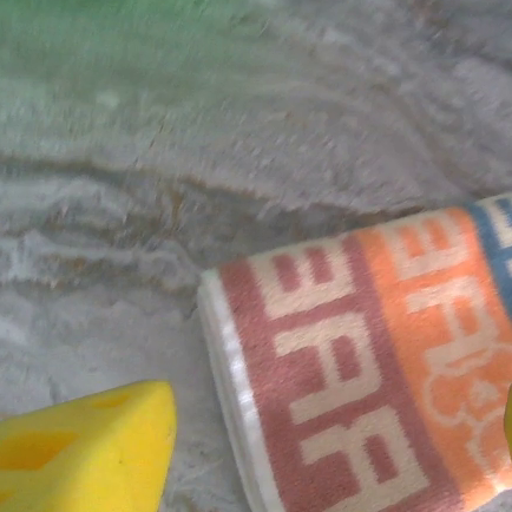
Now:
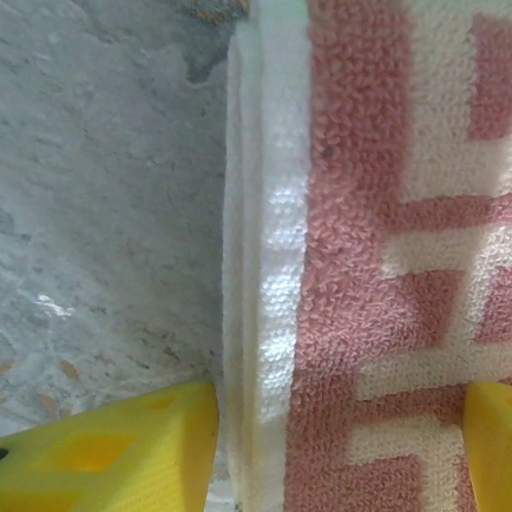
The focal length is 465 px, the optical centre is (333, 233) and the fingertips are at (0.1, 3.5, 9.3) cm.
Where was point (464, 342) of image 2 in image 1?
[336, 381]
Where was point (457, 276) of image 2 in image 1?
[314, 348]
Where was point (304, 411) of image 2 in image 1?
[270, 433]
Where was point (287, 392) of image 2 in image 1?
[257, 422]
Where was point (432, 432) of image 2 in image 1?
[343, 434]
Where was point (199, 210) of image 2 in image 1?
[200, 372]
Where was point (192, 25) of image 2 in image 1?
[181, 300]
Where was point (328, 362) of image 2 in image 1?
[272, 403]
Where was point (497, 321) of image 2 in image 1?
[347, 366]
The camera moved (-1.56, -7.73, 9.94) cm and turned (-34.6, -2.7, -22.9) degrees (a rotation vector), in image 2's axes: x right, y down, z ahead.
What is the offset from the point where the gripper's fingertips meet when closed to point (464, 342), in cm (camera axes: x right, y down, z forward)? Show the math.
In image 1: (336, 381)
Lens distortion: small
With the camera's turn undone = (336, 381) rotated by (34.6, 2.7, 22.9) degrees = (357, 93)
Parallax in y = 93 − 342 = -249 px
Pixels from centre = 93 − 233 = -140 px
Depth = (focal length × move down − pixels from centre × move ahead) / parallax = (465 × (-7.73) − (-140) × 9.94) / (-249) = (-3594.45 − (-1391.6)) / (-249) = -2202.85 / (-249) = 8.8 cm
Right of the camera = (x − centre x) × depth / focal length = (464 − 333) × 8.8 / 465 = 2.5 cm
Down from the camera = (y − centre y) × depth / focal length = (342 − 233) × 8.8 / 465 = 2.1 cm
Offset = (right, down, depth) − fingertips = (2.5, 2.1, 8.8) − (0.1, 3.5, 9.3) = (2.4, -1.4, -0.5) cm
If I closed now, would that point be between the fingertips? maybe
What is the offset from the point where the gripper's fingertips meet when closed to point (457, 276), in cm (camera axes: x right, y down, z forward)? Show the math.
In image 1: (314, 348)
Lens distortion: small
With the camera's turn undone = (314, 348) rotated by (34.6, 2.7, 22.9) degrees = (349, 52)
Parallax in y = 52 − 276 = -224 px
Pixels from centre = 52 − 233 = -181 px
Depth = (focal length × move down − pixels from centre × move ahead) / parallax = (465 × (-7.73) − (-181) × 9.94) / (-224) = (-3594.45 − (-1799.14)) / (-224) = -1795.31 / (-224) = 8.0 cm
Right of the camera = (x − centre x) × depth / focal length = (457 − 333) × 8.0 / 465 = 2.1 cm
Down from the camera = (y − centre y) × depth / focal length = (276 − 233) × 8.0 / 465 = 0.7 cm
Offset = (right, down, depth) − fingertips = (2.1, 0.7, 8.0) − (0.1, 3.5, 9.3) = (2.0, -2.8, -1.3) cm
If I closed now, would that point be between the fingertips? no
